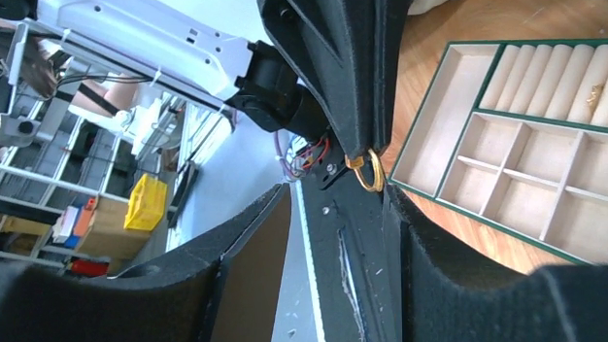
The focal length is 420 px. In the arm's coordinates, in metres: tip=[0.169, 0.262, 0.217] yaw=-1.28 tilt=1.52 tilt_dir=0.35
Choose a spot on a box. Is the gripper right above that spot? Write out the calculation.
Box: at (539, 151)
Spot straight below the gripper: (569, 301)
Error right in the image ≈ 0.010 m, ignoring height (the point only appears left of the landing spot because of the viewpoint)
Error up in the image ≈ 0.110 m
Image right, in the arm's axes = (cos(yaw), sin(yaw)) = (cos(-1.28), sin(-1.28)) = (0.287, -0.958)
Image up, in the arm's axes = (-sin(yaw), cos(yaw)) = (0.958, 0.287)
Move = error right × image right + error up × image up = 0.010 × (0.287, -0.958) + 0.110 × (0.958, 0.287) = (0.108, 0.022) m
New position = tip + move = (0.169, 0.262) + (0.108, 0.022) = (0.277, 0.284) m
Length of the move = √(0.108² + 0.022²) = 0.110 m
Lined up (within 0.02 m)? 0.110 ≥ 0.02, so no
